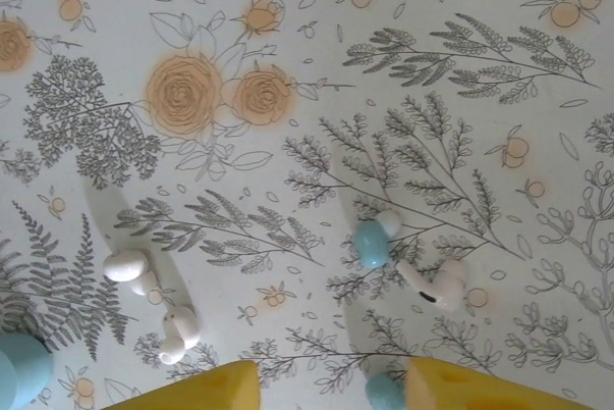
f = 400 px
Is the white earbud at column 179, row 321 to the left of the fingers?
a. Yes b. No
a.
Can you say whether moving the gripper left would take it away from the floral table cover at column 216, row 127?
a. No b. Yes
a.
Would going 100 mm forward take the gripper's fingertips beyond the floral table cover at column 216, row 127?
a. Yes b. No
b.
Determine whether the white earbud is down or up from the floral table cover at column 216, row 127 in the image.
a. up b. down
b.
